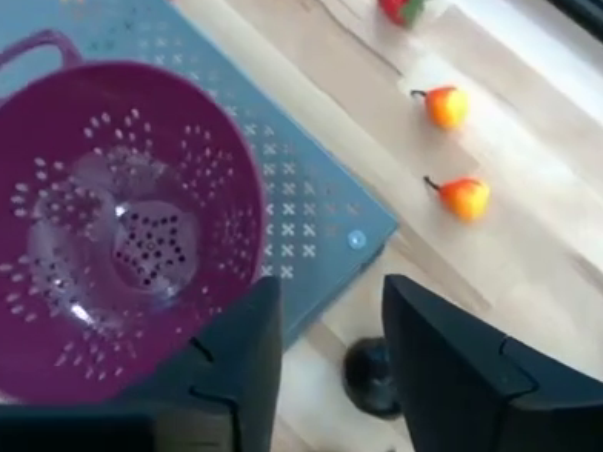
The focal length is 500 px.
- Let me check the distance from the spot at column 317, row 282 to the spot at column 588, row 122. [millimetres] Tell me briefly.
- Just about 277 mm.
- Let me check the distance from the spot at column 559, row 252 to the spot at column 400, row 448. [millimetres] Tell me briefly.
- Just about 189 mm.
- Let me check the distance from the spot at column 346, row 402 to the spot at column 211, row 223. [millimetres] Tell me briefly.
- Just about 201 mm.
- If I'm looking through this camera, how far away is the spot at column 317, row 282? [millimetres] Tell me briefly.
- Roughly 262 mm.
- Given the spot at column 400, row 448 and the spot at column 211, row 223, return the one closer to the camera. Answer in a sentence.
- It's the spot at column 211, row 223.
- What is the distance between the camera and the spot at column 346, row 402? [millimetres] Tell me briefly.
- 381 mm.
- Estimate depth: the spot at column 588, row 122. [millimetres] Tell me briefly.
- 393 mm.
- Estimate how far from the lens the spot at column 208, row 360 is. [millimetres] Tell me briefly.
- Approximately 68 mm.
